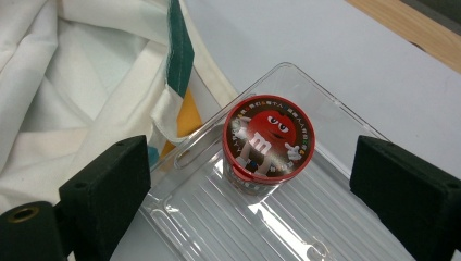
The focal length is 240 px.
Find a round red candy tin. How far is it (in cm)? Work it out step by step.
Position in the image: (268, 133)
Endpoints: (223, 144), (313, 144)
Size in pixels = 313 − 223 = 90 px
Physical size ≈ 6.2 cm
Depth = focal length × physical size ÷ size in pixels = 240 × 6.2 ÷ 90 = 16.5 cm
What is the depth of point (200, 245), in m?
0.206
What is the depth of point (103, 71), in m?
0.274
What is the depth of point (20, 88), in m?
0.226
